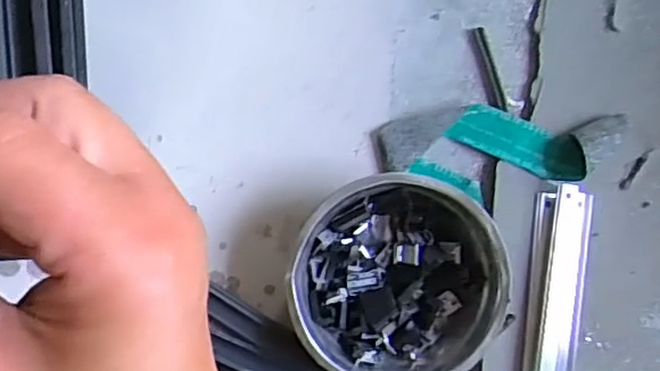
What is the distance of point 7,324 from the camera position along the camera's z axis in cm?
15.3

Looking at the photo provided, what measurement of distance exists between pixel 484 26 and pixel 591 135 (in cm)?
13.7

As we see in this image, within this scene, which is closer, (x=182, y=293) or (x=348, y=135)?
(x=182, y=293)

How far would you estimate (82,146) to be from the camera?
164 millimetres

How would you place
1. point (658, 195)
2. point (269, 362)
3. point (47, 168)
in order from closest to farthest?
point (47, 168) → point (269, 362) → point (658, 195)

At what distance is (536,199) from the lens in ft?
1.977

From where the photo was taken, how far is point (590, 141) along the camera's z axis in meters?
0.578

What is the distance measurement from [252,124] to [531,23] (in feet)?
0.893

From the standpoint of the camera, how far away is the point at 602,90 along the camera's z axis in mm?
603

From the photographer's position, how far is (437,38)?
60.0 centimetres

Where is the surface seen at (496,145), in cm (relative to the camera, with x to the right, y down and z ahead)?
(15.2, -3.7, 59.6)

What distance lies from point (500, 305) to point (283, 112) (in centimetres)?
25.2

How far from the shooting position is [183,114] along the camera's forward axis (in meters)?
0.564

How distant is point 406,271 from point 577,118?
8.27 inches

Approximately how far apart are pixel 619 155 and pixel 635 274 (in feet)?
0.365

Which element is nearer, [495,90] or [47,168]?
[47,168]

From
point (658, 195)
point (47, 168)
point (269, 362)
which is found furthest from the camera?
point (658, 195)

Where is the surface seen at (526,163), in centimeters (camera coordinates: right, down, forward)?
(18.0, -2.0, 59.9)

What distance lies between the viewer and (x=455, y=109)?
1.946 feet

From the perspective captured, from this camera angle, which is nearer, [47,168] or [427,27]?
[47,168]

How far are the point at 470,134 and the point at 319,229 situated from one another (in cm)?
16.9

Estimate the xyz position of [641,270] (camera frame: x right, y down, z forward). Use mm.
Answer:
(286, 78, 601)

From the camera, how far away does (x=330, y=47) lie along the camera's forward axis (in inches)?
23.26
